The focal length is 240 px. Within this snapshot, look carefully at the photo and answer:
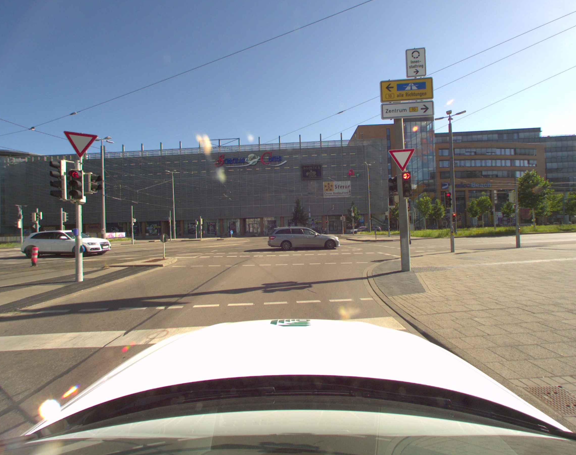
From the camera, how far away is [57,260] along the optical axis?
13.6 meters

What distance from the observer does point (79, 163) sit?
7.23 meters

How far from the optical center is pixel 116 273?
8.27 metres

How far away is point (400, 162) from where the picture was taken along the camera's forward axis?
8.02 m

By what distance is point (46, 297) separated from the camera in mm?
5465

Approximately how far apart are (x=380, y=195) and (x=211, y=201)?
145ft

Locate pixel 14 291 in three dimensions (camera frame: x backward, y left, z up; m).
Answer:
(-5.95, 6.69, -1.54)

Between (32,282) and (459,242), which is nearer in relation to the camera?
(32,282)

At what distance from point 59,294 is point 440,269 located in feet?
34.1

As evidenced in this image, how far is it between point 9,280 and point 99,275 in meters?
2.50

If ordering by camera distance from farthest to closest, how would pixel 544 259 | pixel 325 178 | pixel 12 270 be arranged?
pixel 325 178 > pixel 12 270 > pixel 544 259

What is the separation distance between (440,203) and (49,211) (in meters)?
107

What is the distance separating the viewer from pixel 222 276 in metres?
7.74

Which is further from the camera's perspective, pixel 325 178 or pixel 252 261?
pixel 325 178

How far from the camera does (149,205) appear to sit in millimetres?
65117

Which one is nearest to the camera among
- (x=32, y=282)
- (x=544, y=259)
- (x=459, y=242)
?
(x=32, y=282)

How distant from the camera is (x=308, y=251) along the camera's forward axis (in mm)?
14793

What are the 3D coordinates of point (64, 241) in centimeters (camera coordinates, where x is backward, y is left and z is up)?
(-1473, 1354, -81)

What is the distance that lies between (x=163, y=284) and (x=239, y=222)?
58.5 m

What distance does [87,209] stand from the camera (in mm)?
65521

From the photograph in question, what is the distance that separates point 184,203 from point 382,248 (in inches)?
2357

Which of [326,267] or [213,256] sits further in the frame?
[213,256]

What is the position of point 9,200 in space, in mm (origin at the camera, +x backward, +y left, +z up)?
(-66399, 76222, 7266)
